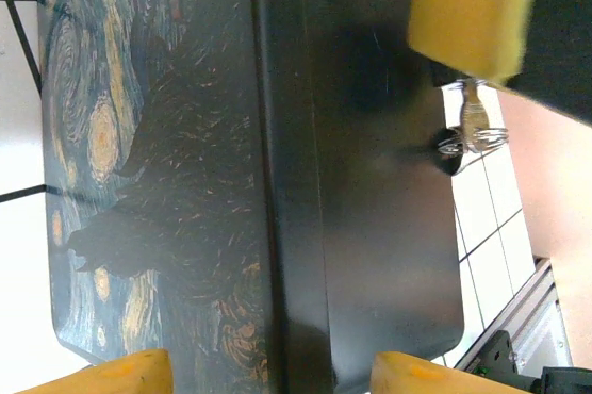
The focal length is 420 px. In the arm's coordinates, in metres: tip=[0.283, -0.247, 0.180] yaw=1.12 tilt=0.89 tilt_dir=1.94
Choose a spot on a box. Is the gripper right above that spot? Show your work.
Box: at (193, 173)
Where the gripper would land: (271, 370)
Offset right in the picture ≈ -0.010 m
Offset up in the picture ≈ 0.048 m
Picture right, in the arm's axes = (cos(yaw), sin(yaw)) = (cos(1.12), sin(1.12)) = (0.436, 0.900)
Picture up, in the arm's axes = (-sin(yaw), cos(yaw)) = (-0.900, 0.436)
Move = offset right × picture right + offset up × picture up = -0.010 × (0.436, 0.900) + 0.048 × (-0.900, 0.436) = (-0.048, 0.012) m
Goal = tip + move = (0.283, -0.247) + (-0.048, 0.012) = (0.235, -0.235) m
Length of the move = √((-0.048)² + 0.012²) = 0.049 m
Lined up (within 0.02 m)? 0.049 ≥ 0.02, so no
